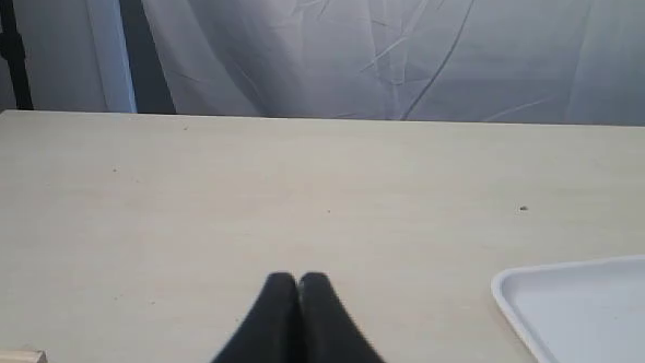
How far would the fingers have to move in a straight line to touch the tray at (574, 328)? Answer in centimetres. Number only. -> 32.7
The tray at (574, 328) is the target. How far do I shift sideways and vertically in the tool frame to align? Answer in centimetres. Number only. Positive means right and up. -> [19.1, -16.3]
